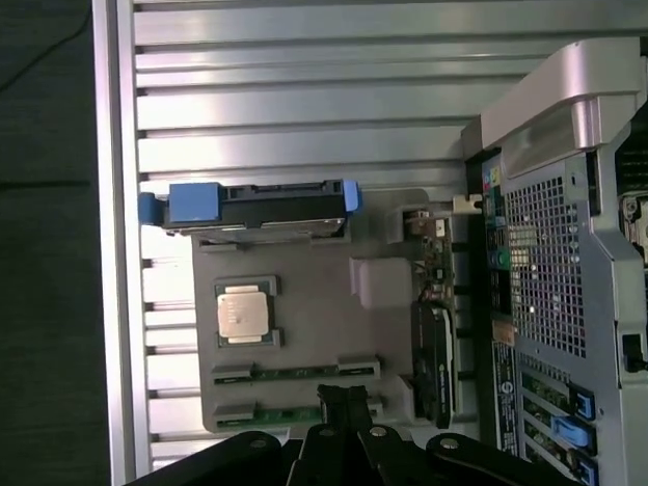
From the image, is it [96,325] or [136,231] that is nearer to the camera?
[136,231]

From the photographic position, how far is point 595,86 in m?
0.217

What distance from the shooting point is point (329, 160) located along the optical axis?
38.2 cm

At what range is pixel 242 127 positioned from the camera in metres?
0.382

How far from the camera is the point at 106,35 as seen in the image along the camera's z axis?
1.243ft

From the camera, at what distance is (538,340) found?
289mm

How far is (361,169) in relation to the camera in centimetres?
38.3

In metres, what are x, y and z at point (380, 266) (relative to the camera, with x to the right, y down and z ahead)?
(0.032, 0.013, 0.234)

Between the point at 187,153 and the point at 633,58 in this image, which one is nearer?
the point at 633,58

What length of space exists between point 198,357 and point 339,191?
0.228 metres

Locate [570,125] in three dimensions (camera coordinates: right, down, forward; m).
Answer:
(0.141, -0.068, 0.233)

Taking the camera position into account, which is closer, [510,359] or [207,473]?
[207,473]

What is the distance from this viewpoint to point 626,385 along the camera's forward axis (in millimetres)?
210

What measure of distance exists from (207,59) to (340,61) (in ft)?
0.409

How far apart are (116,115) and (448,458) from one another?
401mm

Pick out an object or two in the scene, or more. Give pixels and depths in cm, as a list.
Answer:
- ram (277, 414): 35.4 cm

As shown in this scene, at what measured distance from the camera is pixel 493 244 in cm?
35.0

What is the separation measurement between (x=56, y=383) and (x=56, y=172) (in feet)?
2.049
